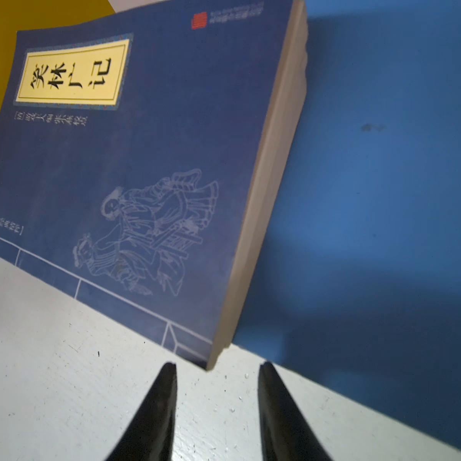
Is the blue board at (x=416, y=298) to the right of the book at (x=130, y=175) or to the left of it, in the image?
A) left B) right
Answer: B
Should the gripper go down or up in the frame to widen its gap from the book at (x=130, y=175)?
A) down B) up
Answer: A
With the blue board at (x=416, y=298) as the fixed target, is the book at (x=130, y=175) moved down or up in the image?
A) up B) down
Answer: B
